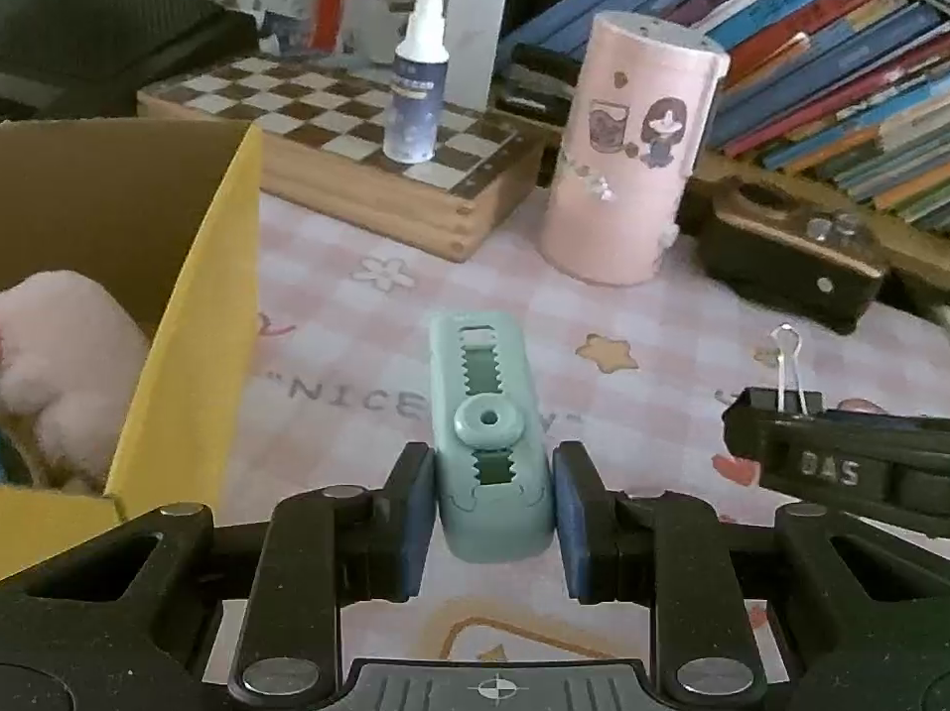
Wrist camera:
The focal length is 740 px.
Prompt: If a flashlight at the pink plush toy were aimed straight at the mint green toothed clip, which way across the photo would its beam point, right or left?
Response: right

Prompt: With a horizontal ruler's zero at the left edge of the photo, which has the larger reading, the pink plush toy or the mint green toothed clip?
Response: the mint green toothed clip

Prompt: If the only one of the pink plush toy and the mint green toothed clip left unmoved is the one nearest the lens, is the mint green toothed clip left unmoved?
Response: yes

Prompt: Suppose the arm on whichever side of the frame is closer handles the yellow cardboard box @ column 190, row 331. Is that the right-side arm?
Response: no

